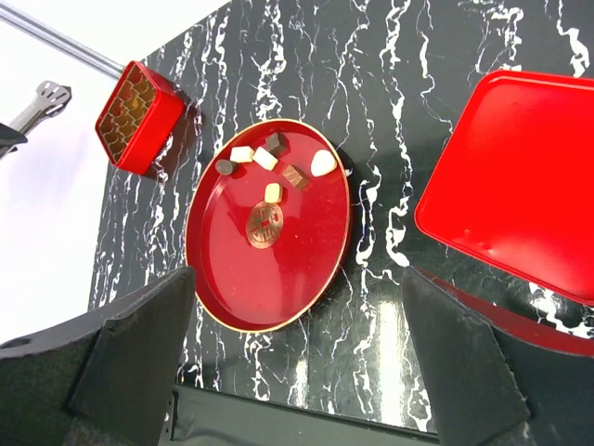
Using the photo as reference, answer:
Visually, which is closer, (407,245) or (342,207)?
(407,245)

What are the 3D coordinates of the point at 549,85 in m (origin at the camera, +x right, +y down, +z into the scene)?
(0.241, -0.137, 0.348)

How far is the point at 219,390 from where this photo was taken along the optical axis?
524 mm

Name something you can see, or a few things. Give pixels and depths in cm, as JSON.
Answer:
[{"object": "flat red lid", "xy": [520, 177], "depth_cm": 34.8}, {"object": "red plate", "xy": [279, 274], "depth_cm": 49.5}]

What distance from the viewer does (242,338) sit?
517 mm

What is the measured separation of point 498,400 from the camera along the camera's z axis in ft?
0.25

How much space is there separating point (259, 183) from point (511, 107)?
0.34 m

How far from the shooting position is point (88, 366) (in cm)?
7.5

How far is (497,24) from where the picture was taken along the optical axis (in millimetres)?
392

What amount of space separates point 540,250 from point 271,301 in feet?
1.04

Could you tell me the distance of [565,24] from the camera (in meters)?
0.35

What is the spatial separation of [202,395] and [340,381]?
0.24m

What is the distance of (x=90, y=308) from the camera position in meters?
0.79

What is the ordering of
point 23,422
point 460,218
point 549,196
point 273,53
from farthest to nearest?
point 273,53 > point 460,218 > point 549,196 > point 23,422

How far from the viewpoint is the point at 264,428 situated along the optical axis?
0.46 m

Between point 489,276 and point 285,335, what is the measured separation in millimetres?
257

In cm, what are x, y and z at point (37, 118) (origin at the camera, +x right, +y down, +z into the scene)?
(-43.1, -17.8, 58.8)

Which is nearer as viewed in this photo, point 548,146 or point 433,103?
point 548,146
